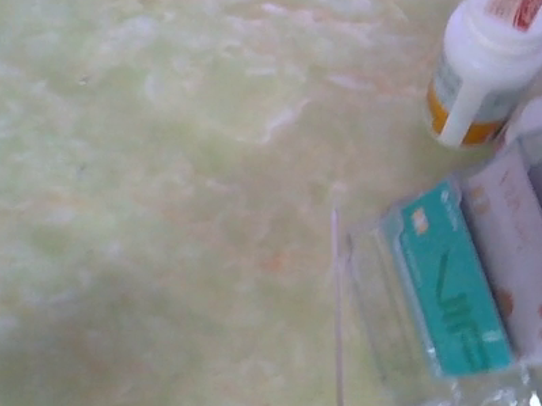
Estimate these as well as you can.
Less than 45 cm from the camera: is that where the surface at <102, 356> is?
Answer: Yep
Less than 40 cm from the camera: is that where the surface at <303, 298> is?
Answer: Yep
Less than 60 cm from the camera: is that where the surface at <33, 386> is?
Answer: Yep
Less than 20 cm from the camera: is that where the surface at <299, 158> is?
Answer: Nope
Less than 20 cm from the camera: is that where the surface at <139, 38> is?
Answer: Nope
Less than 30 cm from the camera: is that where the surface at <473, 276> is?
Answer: Yep
